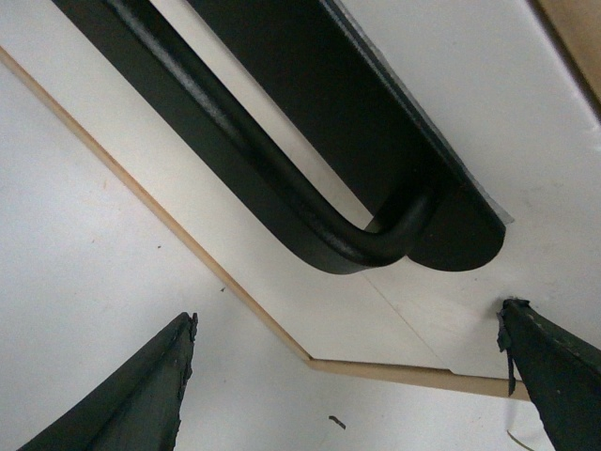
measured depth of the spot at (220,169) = 2.9 inches
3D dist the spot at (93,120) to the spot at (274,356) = 6.5 inches
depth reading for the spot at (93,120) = 7.1 inches
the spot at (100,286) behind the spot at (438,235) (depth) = 4.0 inches
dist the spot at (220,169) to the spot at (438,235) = 2.2 inches
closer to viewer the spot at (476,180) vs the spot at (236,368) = the spot at (476,180)
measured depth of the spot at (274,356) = 9.2 inches
